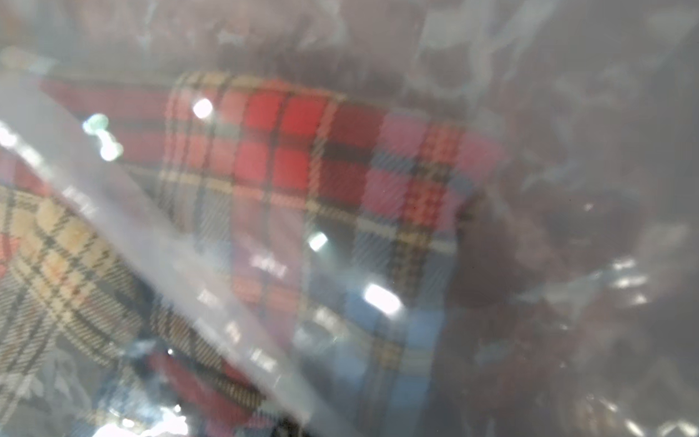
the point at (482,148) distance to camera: 8.4 cm.
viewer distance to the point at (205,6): 8.7 cm.
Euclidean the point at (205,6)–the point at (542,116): 7.7 cm.
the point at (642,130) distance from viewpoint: 7.6 cm.
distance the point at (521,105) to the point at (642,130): 2.0 cm.
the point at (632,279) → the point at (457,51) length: 5.4 cm.
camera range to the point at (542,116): 7.9 cm.
